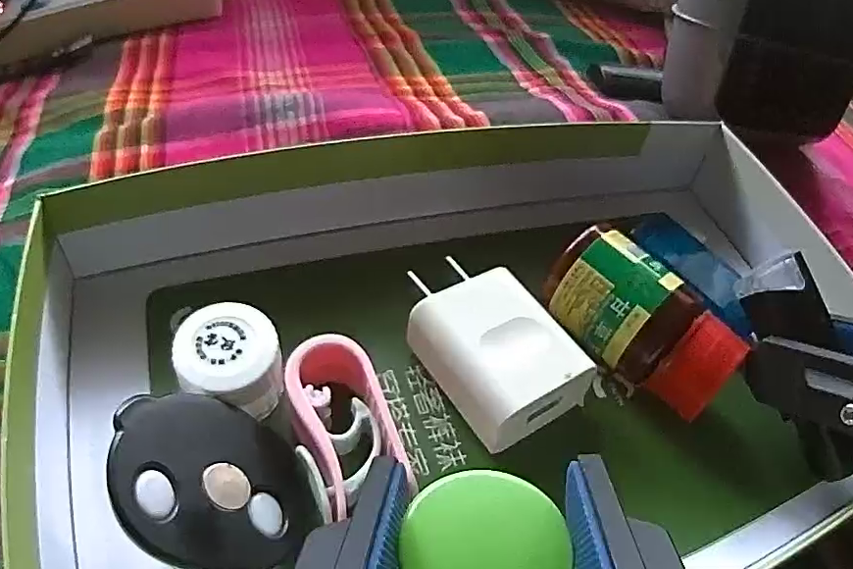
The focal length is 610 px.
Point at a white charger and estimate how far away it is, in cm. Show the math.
Pixel: (485, 338)
Edges: (448, 286), (551, 420)
Size in the image = sqrt((551 - 448)^2 + (420 - 286)^2) = 169 px
Real size: about 4.3 cm
Distance from the camera = focal length * real size / size in the image = 610 * 4.3 / 169 = 15.5 cm
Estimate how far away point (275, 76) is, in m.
0.25
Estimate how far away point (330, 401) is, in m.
0.14
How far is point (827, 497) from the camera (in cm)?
15.8
